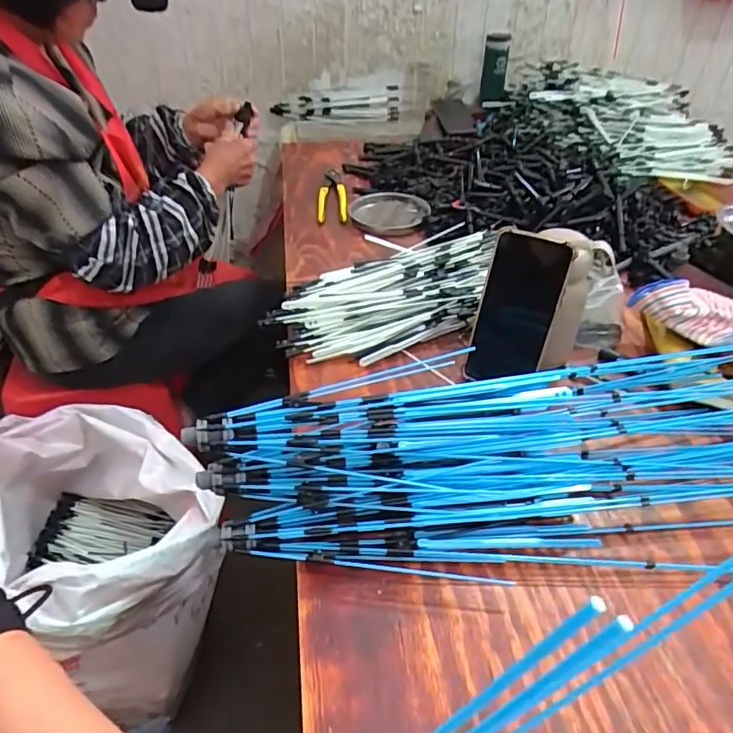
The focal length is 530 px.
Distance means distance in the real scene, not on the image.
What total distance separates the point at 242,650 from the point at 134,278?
0.75 meters

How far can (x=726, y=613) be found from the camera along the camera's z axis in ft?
1.28

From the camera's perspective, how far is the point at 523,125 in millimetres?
1258

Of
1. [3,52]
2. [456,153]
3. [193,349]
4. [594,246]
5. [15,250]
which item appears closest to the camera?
[594,246]

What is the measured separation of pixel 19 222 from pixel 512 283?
0.63 meters

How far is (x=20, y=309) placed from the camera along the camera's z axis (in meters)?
0.81

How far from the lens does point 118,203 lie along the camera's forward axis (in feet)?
2.45

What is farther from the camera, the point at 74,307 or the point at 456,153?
the point at 456,153

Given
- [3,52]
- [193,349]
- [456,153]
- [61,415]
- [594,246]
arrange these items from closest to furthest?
[594,246], [3,52], [61,415], [193,349], [456,153]

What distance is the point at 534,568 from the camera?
1.355 ft

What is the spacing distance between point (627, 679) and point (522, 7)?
1.63 meters

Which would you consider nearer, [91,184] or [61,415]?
[91,184]

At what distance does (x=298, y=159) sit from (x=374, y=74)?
17.56 inches

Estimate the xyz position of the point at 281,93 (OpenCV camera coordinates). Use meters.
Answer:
(-0.201, -0.645, 1.253)

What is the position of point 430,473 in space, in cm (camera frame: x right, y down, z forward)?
(5.1, 8.5, 42.1)

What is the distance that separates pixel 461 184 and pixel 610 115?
0.49 metres

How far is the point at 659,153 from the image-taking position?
1028mm

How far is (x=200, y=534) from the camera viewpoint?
73.9 cm

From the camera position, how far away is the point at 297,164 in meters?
1.01

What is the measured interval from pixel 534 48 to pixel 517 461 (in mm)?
1415

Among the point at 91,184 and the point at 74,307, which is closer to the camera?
the point at 91,184

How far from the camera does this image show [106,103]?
81.9cm

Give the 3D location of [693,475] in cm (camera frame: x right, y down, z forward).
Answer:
(27.5, 9.2, 44.7)
